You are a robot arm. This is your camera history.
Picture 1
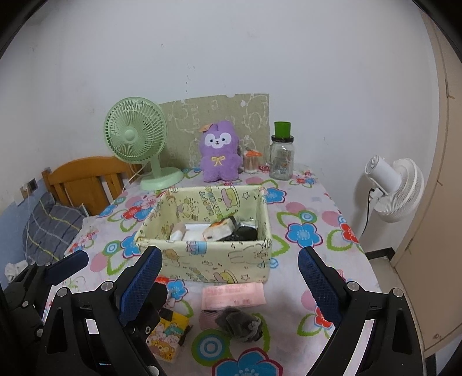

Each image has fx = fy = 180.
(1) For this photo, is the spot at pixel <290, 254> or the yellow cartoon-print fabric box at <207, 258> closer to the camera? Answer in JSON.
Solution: {"estimate": "yellow cartoon-print fabric box at <207, 258>"}
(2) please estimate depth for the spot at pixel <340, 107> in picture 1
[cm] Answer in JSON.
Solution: {"estimate_cm": 56.7}
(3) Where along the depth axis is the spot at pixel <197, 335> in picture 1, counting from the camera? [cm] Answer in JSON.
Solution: {"estimate_cm": 18.1}
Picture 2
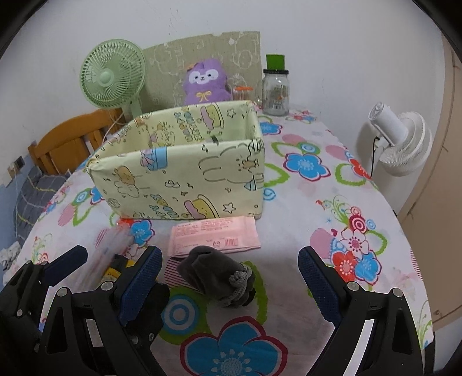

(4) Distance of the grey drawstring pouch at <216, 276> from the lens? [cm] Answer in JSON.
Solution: {"estimate_cm": 10.9}
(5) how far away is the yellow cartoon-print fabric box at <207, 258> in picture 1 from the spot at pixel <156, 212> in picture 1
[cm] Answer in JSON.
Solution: {"estimate_cm": 13.3}
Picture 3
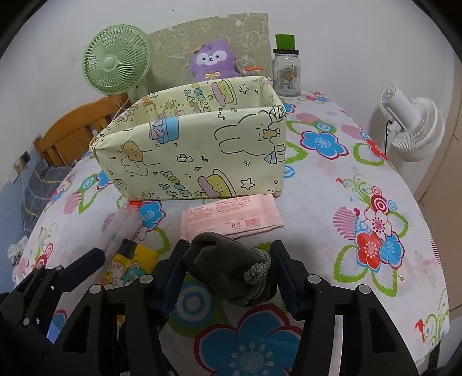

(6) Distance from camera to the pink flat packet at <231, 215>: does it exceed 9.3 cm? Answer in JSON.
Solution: {"estimate": true}
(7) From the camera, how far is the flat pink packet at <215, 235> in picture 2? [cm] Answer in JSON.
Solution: {"estimate_cm": 17.4}
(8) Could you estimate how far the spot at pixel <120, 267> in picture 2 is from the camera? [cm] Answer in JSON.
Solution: {"estimate_cm": 13.9}
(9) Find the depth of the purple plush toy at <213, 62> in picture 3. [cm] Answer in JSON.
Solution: {"estimate_cm": 41.9}
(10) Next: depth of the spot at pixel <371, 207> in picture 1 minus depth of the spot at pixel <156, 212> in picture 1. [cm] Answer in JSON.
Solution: {"estimate_cm": 28.5}
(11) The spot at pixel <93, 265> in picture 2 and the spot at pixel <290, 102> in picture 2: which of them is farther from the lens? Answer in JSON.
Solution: {"estimate": "spot at pixel <290, 102> in picture 2"}
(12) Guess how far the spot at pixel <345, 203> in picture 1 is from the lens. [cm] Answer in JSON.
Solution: {"estimate_cm": 75.6}
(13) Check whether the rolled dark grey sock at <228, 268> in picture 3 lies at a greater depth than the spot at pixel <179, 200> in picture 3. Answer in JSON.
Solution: {"estimate": false}
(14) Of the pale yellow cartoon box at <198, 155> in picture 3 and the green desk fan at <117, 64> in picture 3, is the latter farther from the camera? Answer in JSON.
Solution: {"estimate": true}
